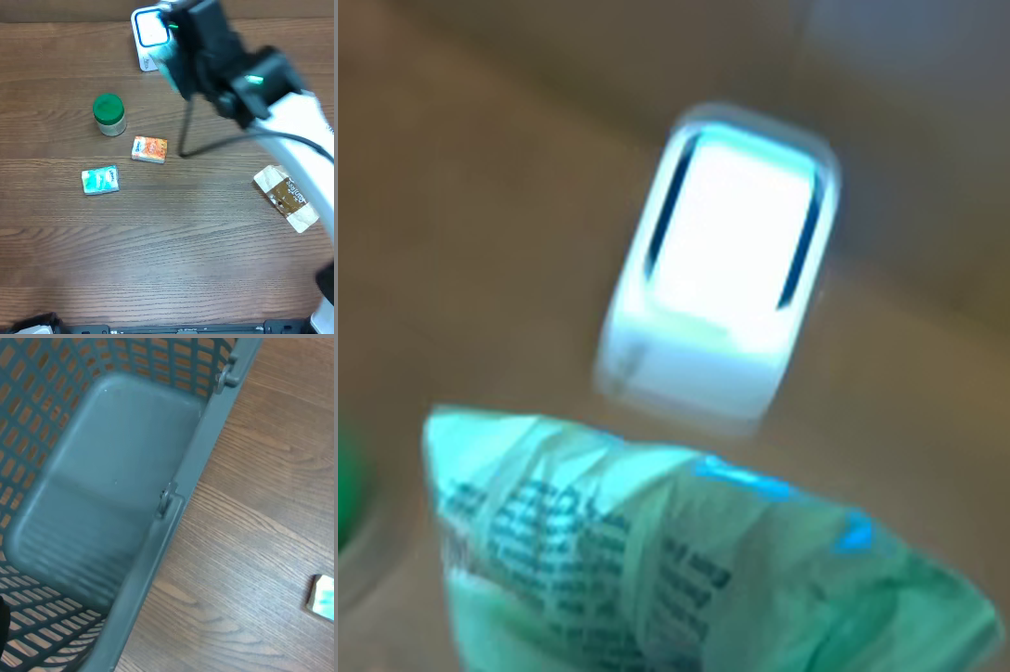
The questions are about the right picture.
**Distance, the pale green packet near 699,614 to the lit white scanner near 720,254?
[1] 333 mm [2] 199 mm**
1

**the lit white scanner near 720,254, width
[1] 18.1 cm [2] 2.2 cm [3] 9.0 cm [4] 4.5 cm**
3

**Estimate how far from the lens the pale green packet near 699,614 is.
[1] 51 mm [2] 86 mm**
2

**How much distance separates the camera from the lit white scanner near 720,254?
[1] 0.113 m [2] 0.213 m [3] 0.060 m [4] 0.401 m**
4

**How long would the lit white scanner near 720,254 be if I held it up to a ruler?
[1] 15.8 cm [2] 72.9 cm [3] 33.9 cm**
1

